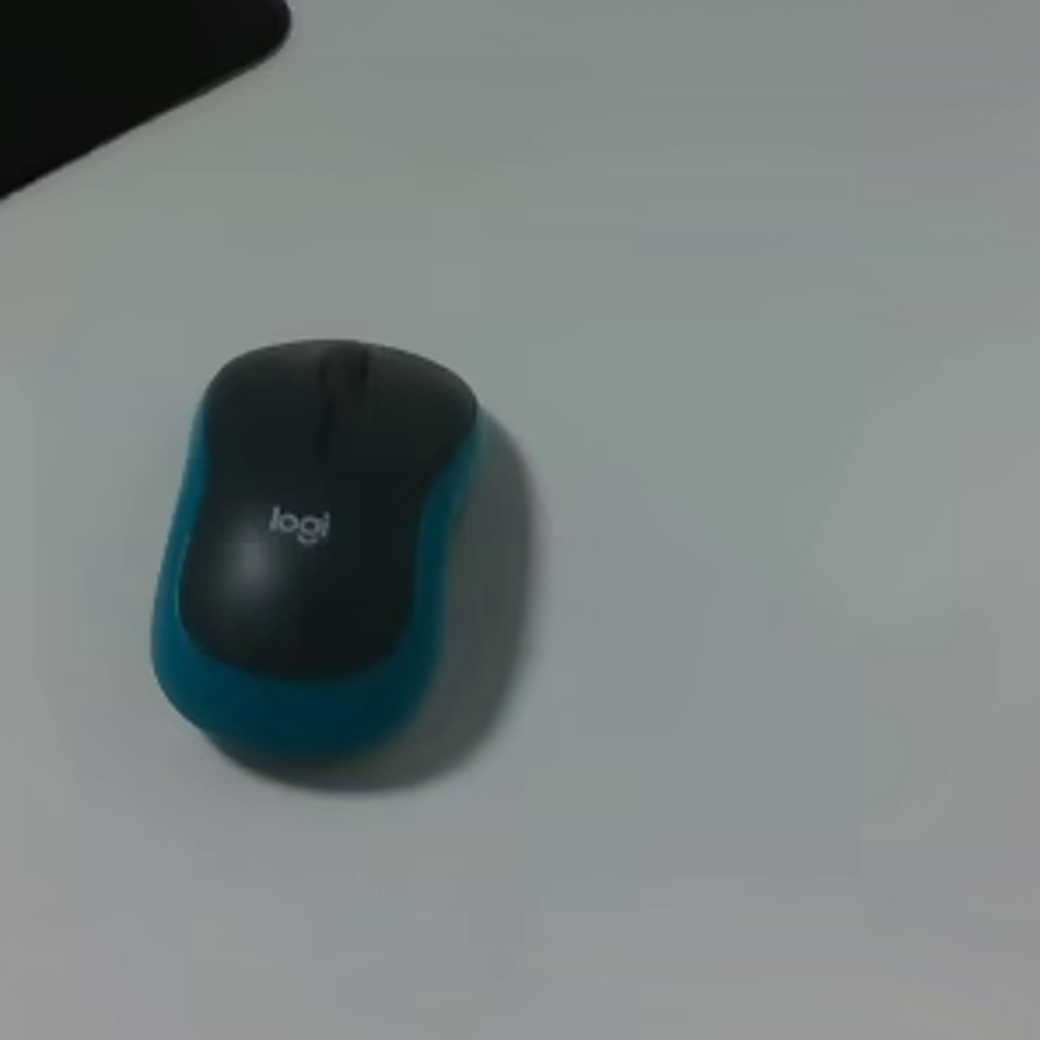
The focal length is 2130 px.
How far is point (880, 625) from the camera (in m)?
0.424
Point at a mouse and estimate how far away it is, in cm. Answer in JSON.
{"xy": [330, 446], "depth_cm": 40.2}
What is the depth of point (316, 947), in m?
0.381
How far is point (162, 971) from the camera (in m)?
0.378
